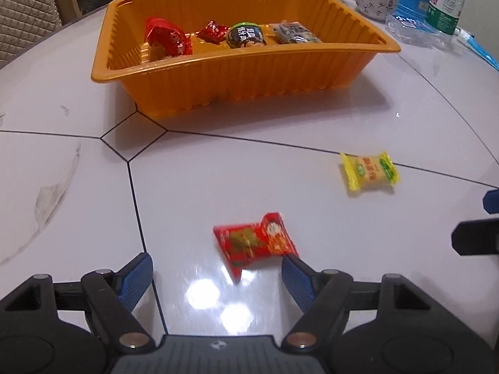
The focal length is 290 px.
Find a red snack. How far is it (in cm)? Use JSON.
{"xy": [254, 243], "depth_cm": 16.3}
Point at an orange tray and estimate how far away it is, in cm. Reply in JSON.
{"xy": [245, 73], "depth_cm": 22.2}
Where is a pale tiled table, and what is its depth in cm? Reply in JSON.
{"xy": [34, 161], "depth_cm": 23.3}
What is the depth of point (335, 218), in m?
0.192
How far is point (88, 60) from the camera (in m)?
0.330
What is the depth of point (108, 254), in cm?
18.2
